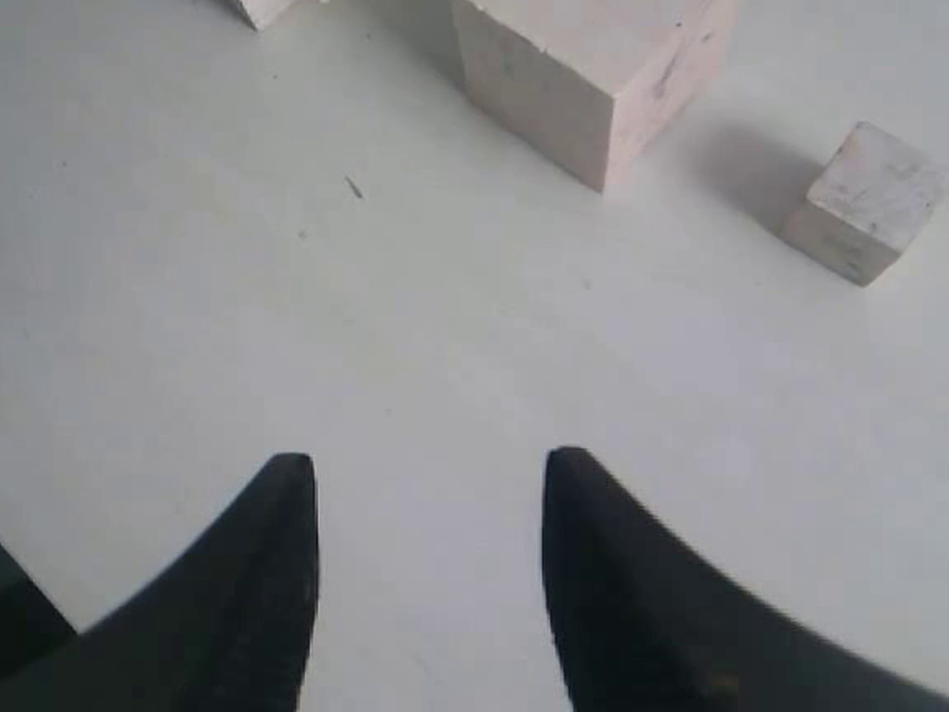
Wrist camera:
Question: Along the approach direction, how far is the smallest cube at (862,213) past the fingertips (centimetres)? Format: JSON
Answer: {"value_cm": 18.3}

Question: The large block at (595,23) is the target. How far do I shift sideways and vertically to align (centimetres)? Format: JSON Count right and down as positive.
Answer: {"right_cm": 6.5, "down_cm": -5.9}

Question: Along the approach axis only, how far from the fingertips to the large block at (595,23) (centimetres)? Format: JSON
Answer: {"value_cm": 20.7}

Question: From the jaws, how far left or right is the smallest cube at (862,213) (centimetres)? Format: JSON Use signs: + is right.
Answer: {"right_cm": 16.0}

